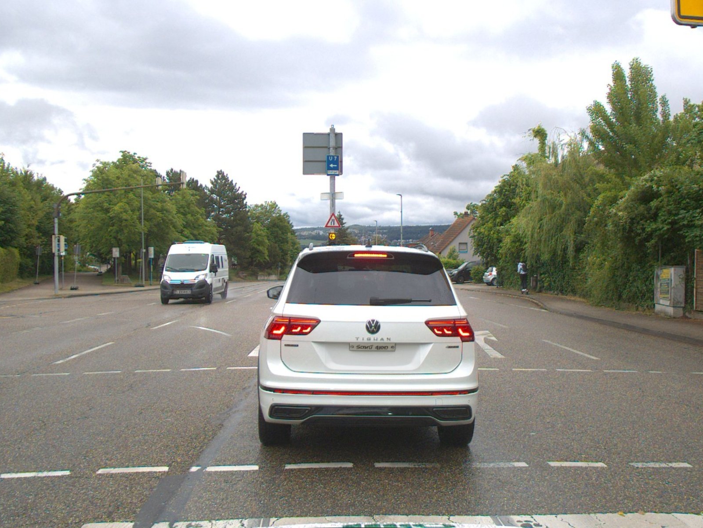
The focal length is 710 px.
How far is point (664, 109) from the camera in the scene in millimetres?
23321

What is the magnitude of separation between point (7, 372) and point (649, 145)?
66.1 feet

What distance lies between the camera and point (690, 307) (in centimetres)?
2008

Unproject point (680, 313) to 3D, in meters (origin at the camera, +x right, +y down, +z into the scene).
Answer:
(9.42, 1.33, 20.21)

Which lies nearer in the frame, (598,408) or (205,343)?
(598,408)

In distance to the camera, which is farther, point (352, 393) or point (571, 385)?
point (571, 385)

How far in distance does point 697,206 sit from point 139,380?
16.1m

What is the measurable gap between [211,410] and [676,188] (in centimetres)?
1636

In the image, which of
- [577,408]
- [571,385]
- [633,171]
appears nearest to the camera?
[577,408]

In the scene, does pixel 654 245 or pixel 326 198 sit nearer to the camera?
pixel 654 245

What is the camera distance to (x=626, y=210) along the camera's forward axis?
800 inches

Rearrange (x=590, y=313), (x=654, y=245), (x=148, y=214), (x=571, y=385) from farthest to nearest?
(x=148, y=214) > (x=590, y=313) > (x=654, y=245) > (x=571, y=385)

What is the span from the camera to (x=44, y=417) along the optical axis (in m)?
7.36

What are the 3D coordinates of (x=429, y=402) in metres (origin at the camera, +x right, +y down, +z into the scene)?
(0.58, 0.97, 5.22)

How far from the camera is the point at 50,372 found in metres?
10.5

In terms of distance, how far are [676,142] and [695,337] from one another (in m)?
9.43

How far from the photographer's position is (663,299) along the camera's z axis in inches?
823

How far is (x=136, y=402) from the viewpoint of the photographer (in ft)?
26.4

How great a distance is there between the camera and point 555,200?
33.5 meters

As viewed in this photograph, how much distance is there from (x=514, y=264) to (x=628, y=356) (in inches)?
1255

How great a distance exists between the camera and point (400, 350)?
17.4 ft

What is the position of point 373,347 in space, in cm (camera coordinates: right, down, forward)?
(17, 60, 534)

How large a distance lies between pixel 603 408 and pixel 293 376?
4.11 m
